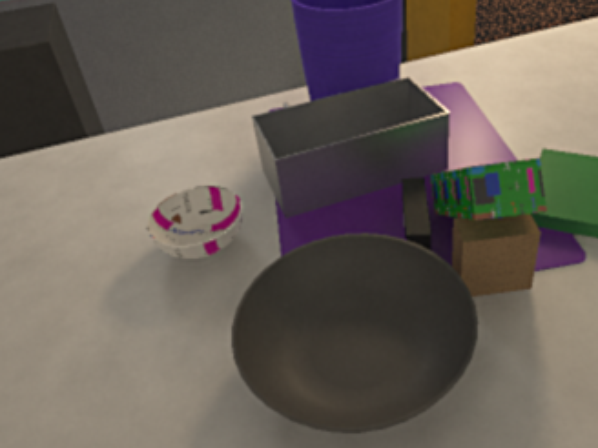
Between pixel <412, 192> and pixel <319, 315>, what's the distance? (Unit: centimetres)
roughly 16.3 cm
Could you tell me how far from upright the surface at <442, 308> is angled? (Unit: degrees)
roughly 48 degrees
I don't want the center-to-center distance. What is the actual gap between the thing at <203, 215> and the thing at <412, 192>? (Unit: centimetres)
roughly 16.1 cm
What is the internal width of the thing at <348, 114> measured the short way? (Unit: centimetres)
roughly 9.5 cm
